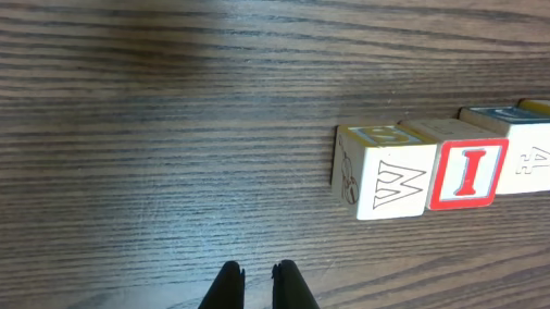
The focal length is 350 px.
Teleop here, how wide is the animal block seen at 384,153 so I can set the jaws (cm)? About 3.9 cm.
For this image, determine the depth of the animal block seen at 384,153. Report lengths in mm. It's roughly 129 mm from the lens.
